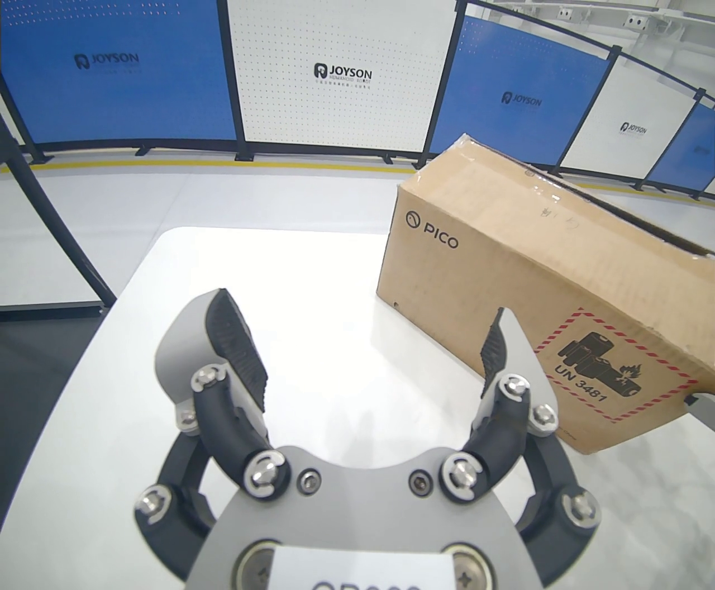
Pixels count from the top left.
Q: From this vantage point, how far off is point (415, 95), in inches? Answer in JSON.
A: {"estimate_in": 76.6}
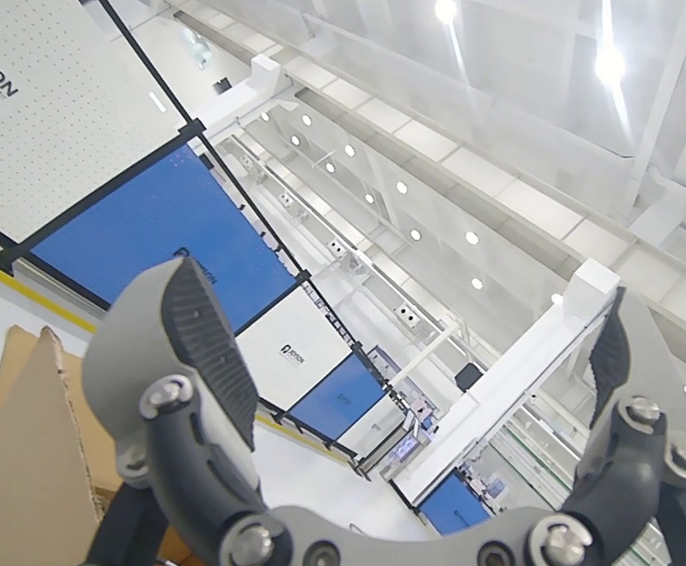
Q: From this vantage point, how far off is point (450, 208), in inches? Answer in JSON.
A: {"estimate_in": 397.8}
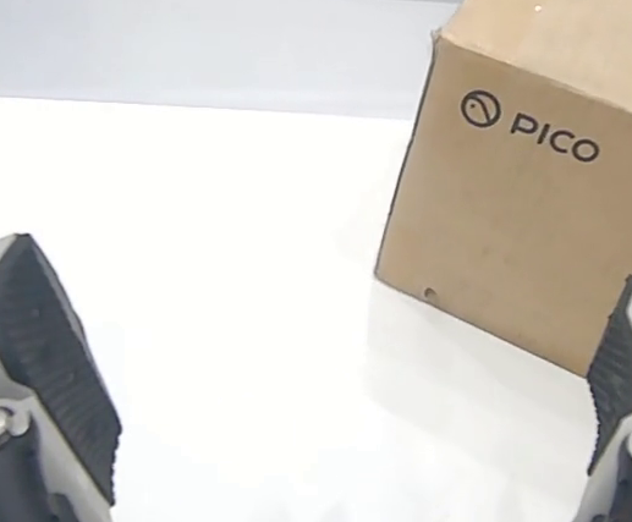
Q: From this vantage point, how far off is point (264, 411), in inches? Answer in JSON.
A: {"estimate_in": 12.0}
